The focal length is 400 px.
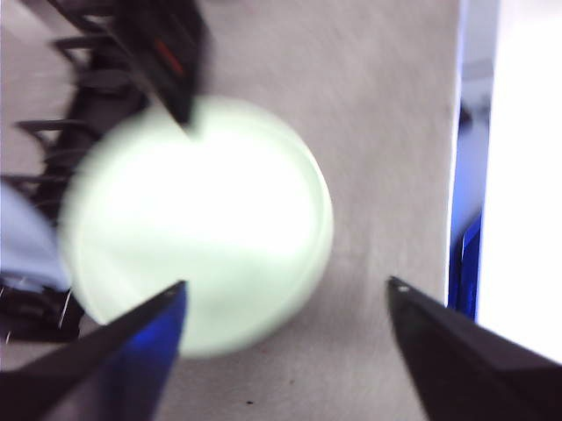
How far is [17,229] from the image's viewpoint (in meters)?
0.396

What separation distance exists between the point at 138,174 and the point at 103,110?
0.883ft

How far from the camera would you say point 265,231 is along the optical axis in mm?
283

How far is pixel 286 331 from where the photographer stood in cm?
35.7

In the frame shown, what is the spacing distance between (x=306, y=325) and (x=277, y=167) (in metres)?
0.151

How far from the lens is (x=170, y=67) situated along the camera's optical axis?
27.3 cm

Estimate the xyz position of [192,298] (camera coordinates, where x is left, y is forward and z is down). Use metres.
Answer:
(0.065, 0.273, 0.060)

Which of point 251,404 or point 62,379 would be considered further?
point 251,404

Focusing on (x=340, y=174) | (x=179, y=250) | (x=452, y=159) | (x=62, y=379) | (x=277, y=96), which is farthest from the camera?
(x=277, y=96)

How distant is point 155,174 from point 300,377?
208mm

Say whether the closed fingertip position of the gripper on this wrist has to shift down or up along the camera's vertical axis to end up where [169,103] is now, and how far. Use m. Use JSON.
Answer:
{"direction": "up", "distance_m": 0.103}

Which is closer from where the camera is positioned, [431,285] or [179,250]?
[179,250]

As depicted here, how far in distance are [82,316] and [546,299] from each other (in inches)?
17.33

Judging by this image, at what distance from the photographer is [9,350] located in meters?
0.460

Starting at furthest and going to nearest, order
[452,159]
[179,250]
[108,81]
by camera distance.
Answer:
[108,81], [452,159], [179,250]

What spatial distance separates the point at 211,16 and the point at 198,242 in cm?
35.8

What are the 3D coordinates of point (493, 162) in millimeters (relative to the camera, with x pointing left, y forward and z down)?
(-179, 349, -42)

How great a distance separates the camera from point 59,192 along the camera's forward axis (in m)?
0.459

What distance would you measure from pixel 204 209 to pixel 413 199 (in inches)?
7.27

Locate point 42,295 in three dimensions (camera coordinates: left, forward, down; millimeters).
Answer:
(266, 434, 91)

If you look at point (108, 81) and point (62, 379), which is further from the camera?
point (108, 81)

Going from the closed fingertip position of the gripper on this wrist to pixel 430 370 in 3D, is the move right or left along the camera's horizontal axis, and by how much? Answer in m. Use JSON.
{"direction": "right", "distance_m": 0.037}

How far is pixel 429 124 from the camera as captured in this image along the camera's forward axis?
0.374 meters

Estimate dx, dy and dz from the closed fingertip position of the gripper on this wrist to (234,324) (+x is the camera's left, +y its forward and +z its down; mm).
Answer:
(34, 125, 47)

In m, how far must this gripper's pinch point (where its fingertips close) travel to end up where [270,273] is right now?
0.142

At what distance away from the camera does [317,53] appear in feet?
1.448

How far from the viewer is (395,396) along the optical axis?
1.032ft
